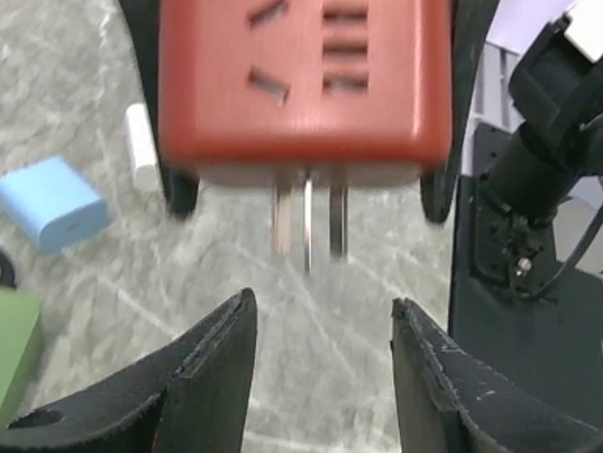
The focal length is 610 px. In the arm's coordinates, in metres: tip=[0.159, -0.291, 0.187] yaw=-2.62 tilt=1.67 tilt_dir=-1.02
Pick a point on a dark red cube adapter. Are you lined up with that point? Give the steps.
Dark red cube adapter: pixel (308, 74)
Spot straight below the gripper: (322, 310)
Offset right in the picture ≈ -0.019 m
Offset up in the picture ≈ 0.007 m
Picture right, in the arm's axes = (cos(yaw), sin(yaw)) = (cos(-2.62), sin(-2.62)) = (-0.867, -0.498)
Picture up, in the arm's axes = (-sin(yaw), cos(yaw)) = (0.498, -0.867)
Move = offset right × picture right + offset up × picture up = -0.019 × (-0.867, -0.498) + 0.007 × (0.498, -0.867) = (0.020, 0.003) m
New position = tip + move = (0.159, -0.291) + (0.020, 0.003) = (0.179, -0.288) m
Length of the move = √(0.020² + 0.003²) = 0.02022 m
Lined up (within 0.02 m)? 0.02022 ≥ 0.02, so no
